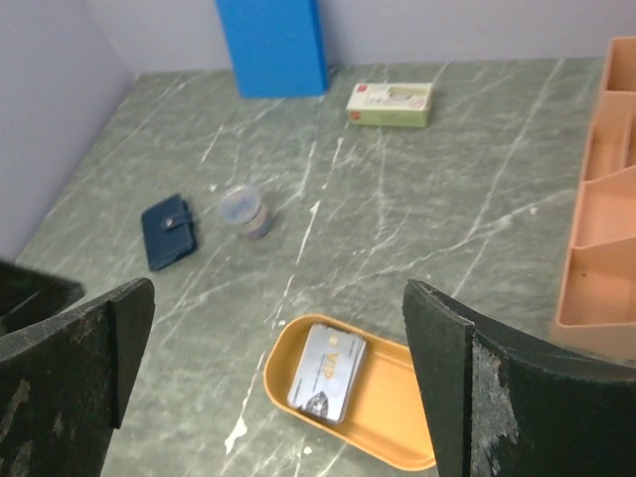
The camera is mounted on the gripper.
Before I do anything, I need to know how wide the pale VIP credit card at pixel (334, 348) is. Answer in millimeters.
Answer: 60
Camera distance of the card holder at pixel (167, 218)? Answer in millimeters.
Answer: 633
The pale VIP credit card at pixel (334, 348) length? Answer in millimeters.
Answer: 87
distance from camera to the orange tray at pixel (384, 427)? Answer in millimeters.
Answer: 421
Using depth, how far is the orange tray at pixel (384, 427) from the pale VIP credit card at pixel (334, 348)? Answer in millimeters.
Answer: 89
